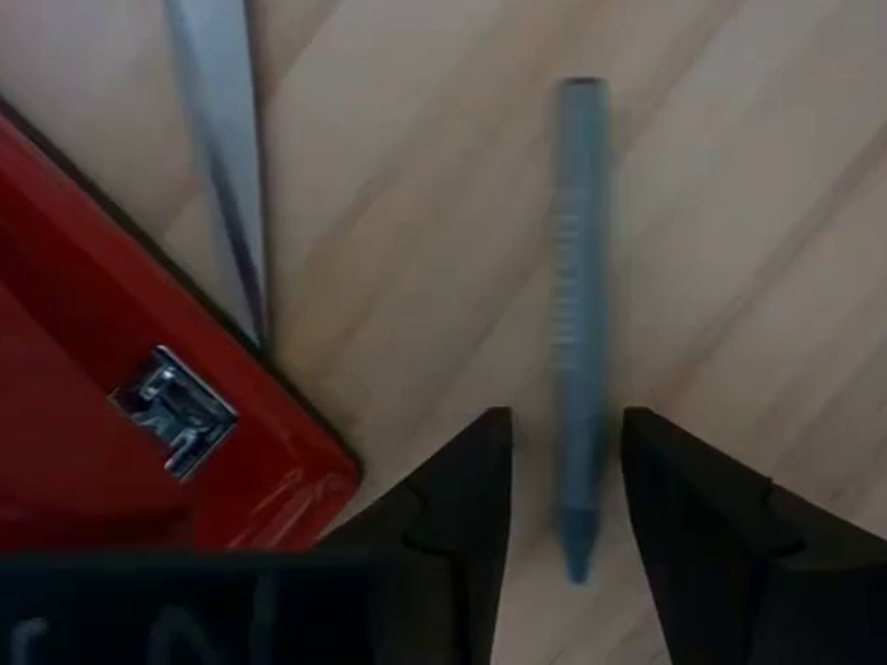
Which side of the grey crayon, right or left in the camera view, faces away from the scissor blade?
right

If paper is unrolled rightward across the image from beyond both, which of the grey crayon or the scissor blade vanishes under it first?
the scissor blade

